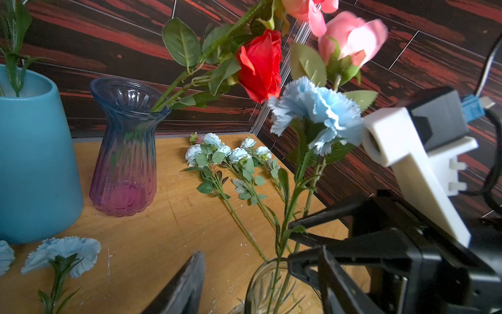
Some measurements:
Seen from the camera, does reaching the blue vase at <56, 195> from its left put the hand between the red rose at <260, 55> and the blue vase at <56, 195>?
no
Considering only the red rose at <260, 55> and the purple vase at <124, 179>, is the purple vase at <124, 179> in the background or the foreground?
the background
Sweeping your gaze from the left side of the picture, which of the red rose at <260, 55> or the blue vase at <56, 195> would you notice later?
the red rose
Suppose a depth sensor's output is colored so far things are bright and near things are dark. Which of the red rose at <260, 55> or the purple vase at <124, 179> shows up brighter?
the purple vase
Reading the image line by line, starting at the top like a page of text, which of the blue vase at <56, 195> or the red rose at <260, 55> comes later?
the blue vase
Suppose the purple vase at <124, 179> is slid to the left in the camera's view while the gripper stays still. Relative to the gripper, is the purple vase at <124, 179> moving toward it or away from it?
away from it
